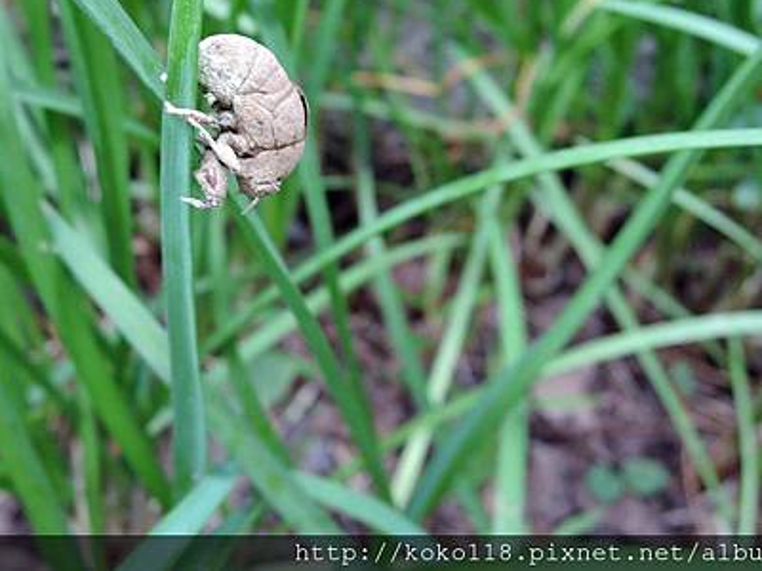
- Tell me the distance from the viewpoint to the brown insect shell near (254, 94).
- I'd estimate 19.0 cm.
